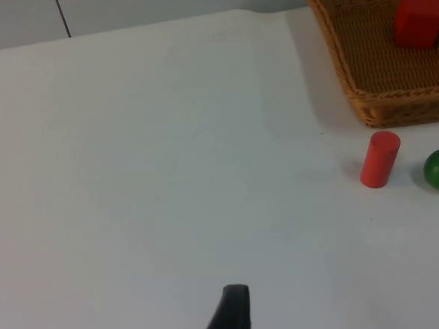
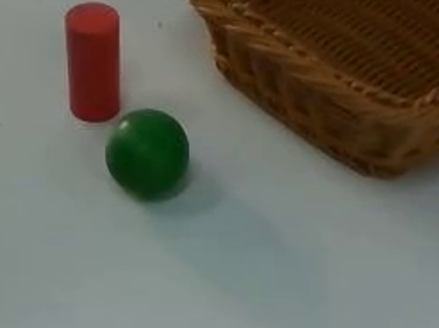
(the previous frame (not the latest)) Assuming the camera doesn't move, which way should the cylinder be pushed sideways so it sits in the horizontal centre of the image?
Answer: left
